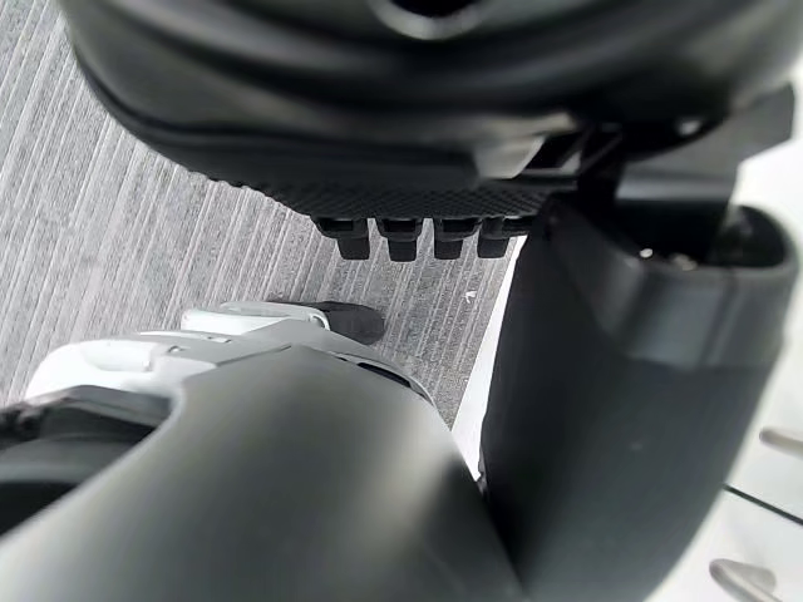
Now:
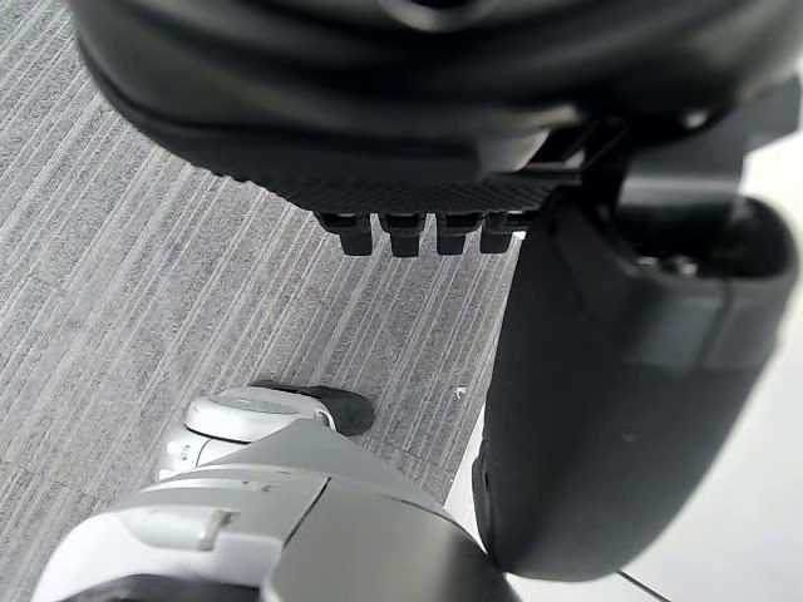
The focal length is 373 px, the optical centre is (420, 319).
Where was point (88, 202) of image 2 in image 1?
[74, 136]
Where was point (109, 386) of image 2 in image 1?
[133, 317]
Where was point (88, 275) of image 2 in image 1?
[90, 211]
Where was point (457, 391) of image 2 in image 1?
[466, 296]
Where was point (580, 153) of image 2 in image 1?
on the gripper
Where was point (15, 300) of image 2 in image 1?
[30, 243]
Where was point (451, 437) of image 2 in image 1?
[462, 340]
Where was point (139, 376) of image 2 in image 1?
[158, 305]
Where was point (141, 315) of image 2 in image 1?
[147, 245]
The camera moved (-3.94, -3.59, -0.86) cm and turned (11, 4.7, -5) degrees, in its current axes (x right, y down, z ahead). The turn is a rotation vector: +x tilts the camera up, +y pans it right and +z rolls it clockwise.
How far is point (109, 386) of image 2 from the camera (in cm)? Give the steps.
Same point in image 1: (133, 317)
Lens distortion: small
Without the rotation = (133, 317) rotated by (-11, -4.7, 5) degrees = (75, 363)
Disparity in x = 75 - 109 = -34 px
Pixels from centre = 75 - 420 = -345 px
Depth = (focal length * move right - pixels from centre * move ahead) / disparity = (373 * (-3.94) - (-345) * (-0.86)) / (-34) = (-1469.62 - 296.7) / (-34) = -1766.32 / (-34) = 52.0 cm
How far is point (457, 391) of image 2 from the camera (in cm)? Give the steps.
Same point in image 1: (466, 296)
Lens distortion: small
Without the rotation = (466, 296) rotated by (-11, -4.7, 5) degrees = (434, 371)
Disparity in x = 434 - 457 = -23 px
Pixels from centre = 434 - 420 = 14 px
Depth = (focal length * move right - pixels from centre * move ahead) / disparity = (373 * (-3.94) - 14 * (-0.86)) / (-23) = (-1469.62 - (-12.04)) / (-23) = -1457.58 / (-23) = 63.4 cm
